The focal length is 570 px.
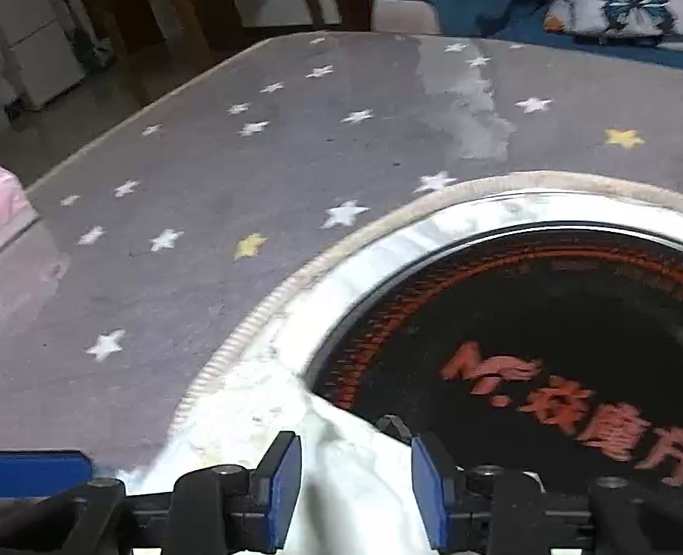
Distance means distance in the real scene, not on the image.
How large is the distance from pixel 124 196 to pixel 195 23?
6.845 ft

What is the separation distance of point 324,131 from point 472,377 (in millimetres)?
271

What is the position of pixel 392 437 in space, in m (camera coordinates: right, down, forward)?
(0.020, 0.064, 0.218)

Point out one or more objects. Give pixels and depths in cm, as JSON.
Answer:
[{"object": "dark burner", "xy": [583, 391], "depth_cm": 21.2}]

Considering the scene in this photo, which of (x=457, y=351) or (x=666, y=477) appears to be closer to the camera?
(x=666, y=477)

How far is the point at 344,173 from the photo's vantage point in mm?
382

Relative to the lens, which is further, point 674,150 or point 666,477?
point 674,150

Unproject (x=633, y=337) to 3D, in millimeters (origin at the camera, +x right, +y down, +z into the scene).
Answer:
(128, 25, 224)

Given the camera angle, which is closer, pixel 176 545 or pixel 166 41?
pixel 176 545

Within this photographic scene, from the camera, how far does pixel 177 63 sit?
335.8 centimetres

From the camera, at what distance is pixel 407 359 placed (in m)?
0.252

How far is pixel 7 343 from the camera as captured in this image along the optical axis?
0.346 m

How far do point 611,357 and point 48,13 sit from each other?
4.733 m

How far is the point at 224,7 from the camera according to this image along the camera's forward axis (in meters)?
3.033

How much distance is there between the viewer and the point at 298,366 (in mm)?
265

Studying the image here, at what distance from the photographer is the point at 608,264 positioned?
26.0 centimetres

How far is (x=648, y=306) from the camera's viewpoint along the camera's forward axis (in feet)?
0.767

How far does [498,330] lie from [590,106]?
22.4 centimetres
